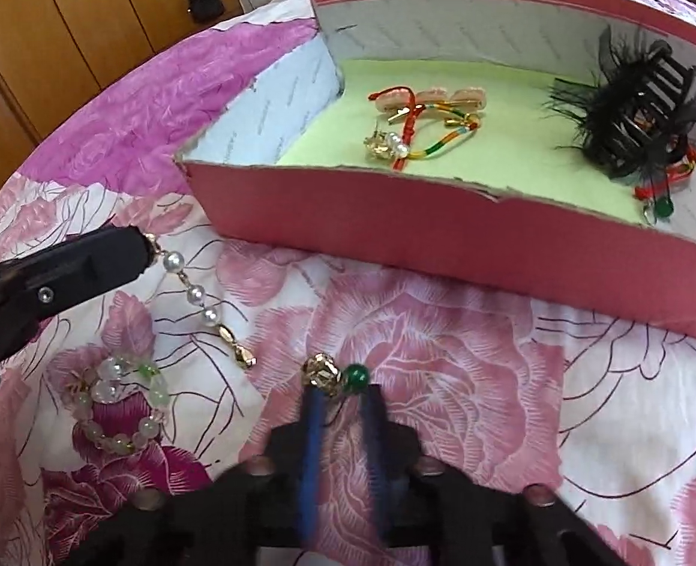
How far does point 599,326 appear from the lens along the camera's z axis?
0.103m

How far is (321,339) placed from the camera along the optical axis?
0.127 meters

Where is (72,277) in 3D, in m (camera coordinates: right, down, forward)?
(-0.077, -0.003, 0.083)

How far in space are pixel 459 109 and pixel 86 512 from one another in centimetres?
26.4

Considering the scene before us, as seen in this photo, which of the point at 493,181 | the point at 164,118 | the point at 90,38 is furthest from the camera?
the point at 90,38

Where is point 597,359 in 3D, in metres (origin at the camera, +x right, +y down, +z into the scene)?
(0.081, 0.023, 0.097)

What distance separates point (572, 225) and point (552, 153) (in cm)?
10.4

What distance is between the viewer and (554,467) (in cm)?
8.4

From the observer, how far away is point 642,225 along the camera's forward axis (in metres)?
0.071

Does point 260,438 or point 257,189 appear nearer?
point 260,438

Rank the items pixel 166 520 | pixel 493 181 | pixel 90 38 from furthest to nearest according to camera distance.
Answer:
pixel 90 38 > pixel 493 181 > pixel 166 520

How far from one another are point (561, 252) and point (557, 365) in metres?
0.036

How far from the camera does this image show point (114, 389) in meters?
0.122

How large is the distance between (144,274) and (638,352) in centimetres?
21.1

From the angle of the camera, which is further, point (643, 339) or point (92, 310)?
point (92, 310)

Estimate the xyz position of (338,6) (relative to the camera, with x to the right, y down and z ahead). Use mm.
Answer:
(-5, -182, 192)

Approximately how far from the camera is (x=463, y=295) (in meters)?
0.125

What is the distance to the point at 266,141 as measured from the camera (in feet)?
0.626

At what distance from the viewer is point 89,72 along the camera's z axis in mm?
1222

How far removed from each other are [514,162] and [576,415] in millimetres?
123

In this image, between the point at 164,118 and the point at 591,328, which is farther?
the point at 164,118

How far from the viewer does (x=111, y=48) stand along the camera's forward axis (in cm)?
126.2

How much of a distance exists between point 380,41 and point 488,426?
234 mm
